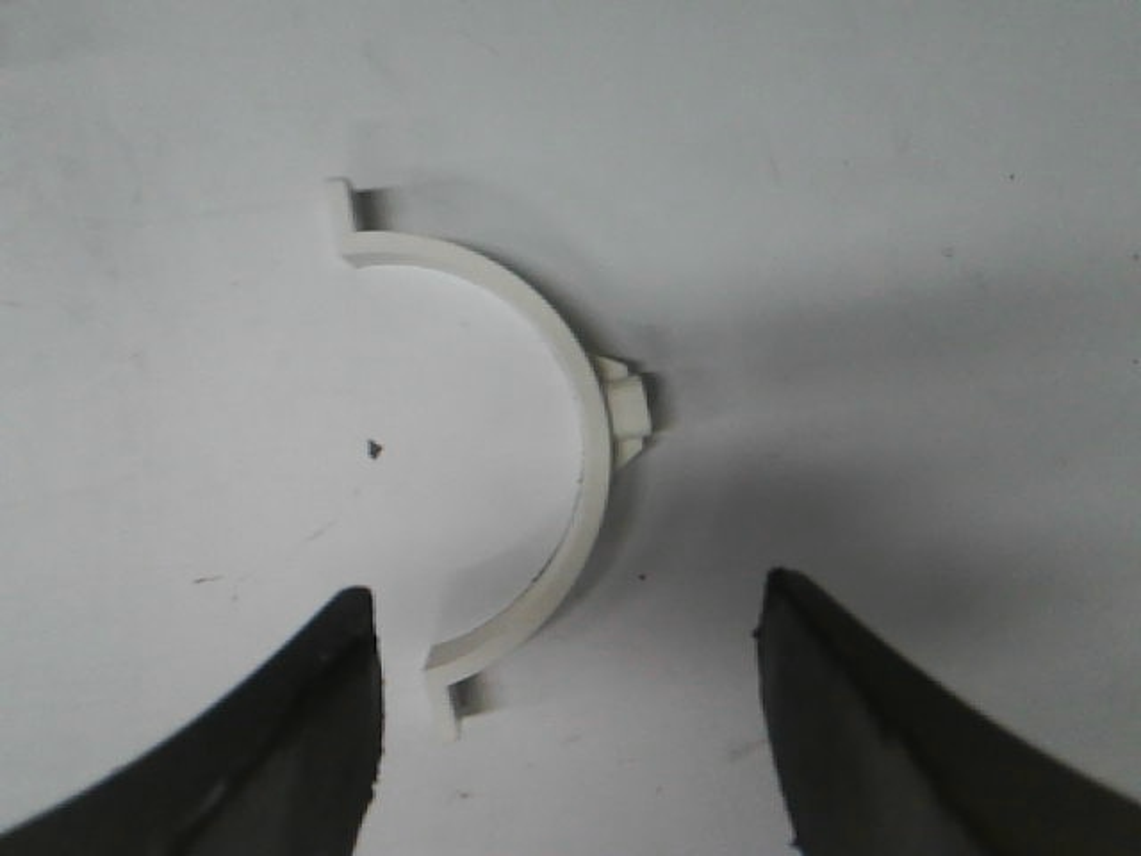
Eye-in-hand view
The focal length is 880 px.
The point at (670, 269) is 0 centimetres above the table.
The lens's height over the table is 26 centimetres.
